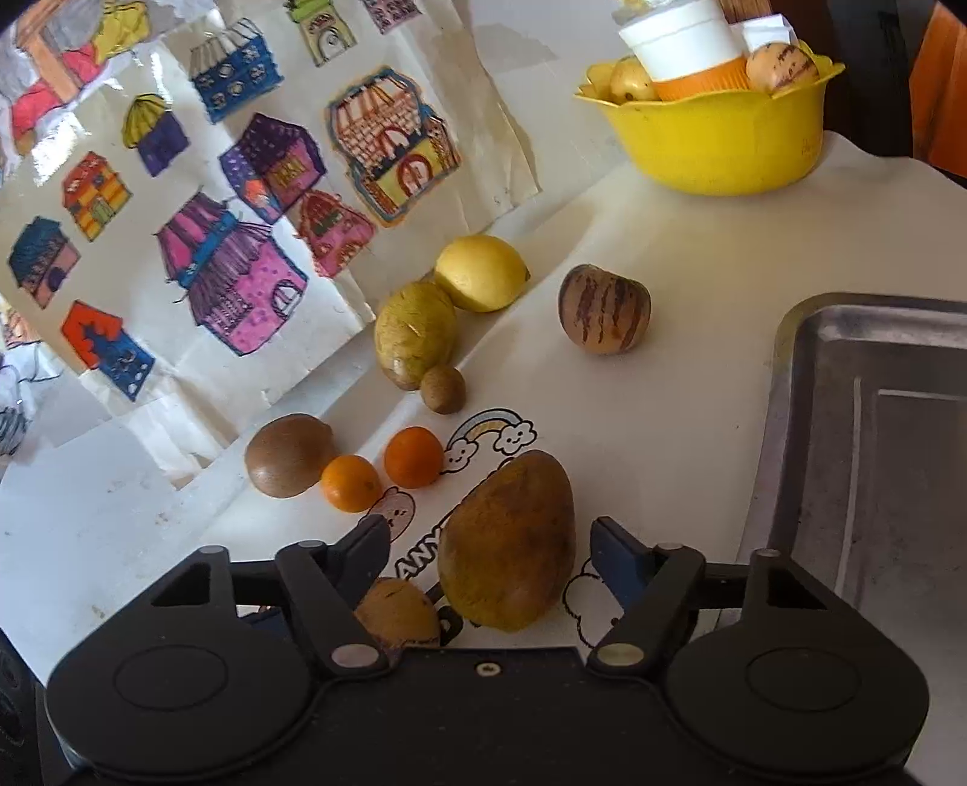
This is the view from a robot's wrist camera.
Need the farther of the lemon at column 481, row 271 and the greenish-yellow fruit at column 508, row 539 from the camera. Answer in JSON.
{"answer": "lemon"}
Width of the lemon at column 481, row 271 greater than 4cm? Answer in JSON.
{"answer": true}
Checking: how far is the yellow bowl at column 726, row 142 from my camera right now, in centimetres? Answer in JSON.
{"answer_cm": 21.8}
